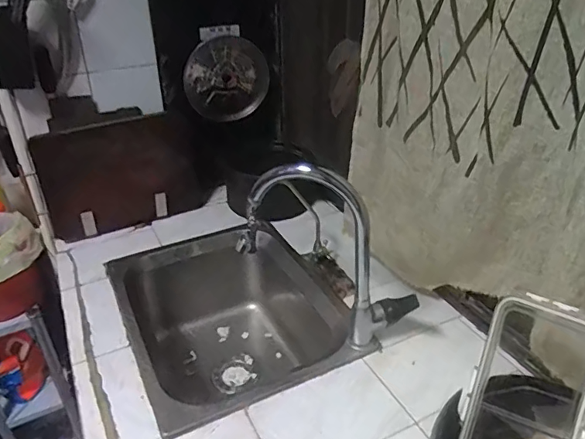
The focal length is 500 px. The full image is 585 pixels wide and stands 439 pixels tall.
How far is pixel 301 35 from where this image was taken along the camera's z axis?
133.1cm

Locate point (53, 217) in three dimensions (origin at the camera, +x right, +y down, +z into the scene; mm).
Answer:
(-527, -4, 1098)

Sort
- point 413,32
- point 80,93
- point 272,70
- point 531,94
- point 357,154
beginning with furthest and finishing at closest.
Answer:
point 272,70, point 80,93, point 357,154, point 413,32, point 531,94

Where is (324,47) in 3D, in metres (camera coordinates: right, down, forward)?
(0.087, -0.465, 1.347)

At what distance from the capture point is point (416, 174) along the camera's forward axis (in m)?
0.882

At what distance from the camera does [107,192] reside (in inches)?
44.96

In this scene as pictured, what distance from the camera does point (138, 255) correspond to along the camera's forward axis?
1.134 meters

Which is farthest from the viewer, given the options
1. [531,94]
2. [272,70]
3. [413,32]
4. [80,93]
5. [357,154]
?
[272,70]

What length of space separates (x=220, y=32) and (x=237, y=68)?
109 millimetres

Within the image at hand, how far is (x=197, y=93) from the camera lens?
52.54 inches

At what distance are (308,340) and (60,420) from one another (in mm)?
836

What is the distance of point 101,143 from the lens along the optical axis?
1.111m

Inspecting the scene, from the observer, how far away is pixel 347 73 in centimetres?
125.8

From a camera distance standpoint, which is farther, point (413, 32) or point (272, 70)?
point (272, 70)

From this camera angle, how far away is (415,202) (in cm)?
89.8

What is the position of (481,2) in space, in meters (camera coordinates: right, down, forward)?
(0.260, -0.298, 0.686)

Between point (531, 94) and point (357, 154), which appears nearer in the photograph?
point (531, 94)

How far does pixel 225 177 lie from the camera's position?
4.226 feet

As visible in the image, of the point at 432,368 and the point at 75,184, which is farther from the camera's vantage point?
the point at 75,184

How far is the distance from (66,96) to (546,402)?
105.3 cm

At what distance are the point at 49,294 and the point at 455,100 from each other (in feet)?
3.135

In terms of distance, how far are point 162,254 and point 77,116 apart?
35.5cm

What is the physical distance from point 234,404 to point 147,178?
61.6 centimetres
